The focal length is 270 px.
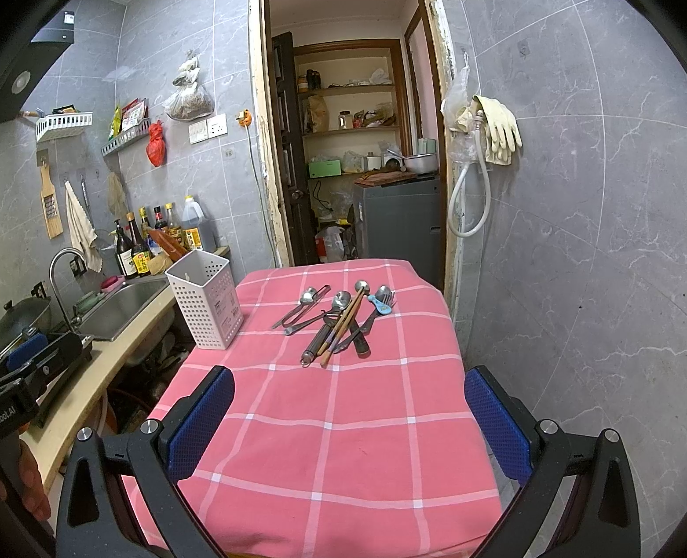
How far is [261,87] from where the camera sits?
2.620 ft

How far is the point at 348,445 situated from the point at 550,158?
0.775 metres

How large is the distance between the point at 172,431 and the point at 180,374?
0.429 meters

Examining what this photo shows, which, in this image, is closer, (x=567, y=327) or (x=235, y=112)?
(x=567, y=327)

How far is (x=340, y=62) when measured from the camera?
177.1 centimetres

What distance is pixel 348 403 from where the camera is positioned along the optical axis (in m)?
0.323

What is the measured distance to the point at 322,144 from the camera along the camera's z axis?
6.951 ft

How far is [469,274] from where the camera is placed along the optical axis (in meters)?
1.096

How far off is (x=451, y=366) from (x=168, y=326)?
33.71 inches

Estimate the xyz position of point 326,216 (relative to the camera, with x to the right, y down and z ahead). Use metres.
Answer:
(-0.148, -0.536, 2.261)

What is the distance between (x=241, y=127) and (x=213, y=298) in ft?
2.493

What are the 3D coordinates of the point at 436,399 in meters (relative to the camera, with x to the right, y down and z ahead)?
(0.118, 0.153, 0.306)

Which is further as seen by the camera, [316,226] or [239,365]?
[316,226]

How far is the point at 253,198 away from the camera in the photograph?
0.982m

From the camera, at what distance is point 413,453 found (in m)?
0.243

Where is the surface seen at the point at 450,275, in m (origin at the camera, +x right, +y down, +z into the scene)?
(0.475, -0.016, 1.137)

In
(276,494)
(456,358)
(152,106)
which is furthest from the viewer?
(152,106)

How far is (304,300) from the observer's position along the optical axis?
0.584 m

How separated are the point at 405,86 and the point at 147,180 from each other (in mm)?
1923

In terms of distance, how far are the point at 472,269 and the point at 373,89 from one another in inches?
69.44

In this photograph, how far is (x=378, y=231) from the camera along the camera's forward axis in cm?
140.1

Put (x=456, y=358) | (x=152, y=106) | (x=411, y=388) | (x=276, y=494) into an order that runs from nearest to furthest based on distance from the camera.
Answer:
(x=276, y=494) → (x=411, y=388) → (x=456, y=358) → (x=152, y=106)
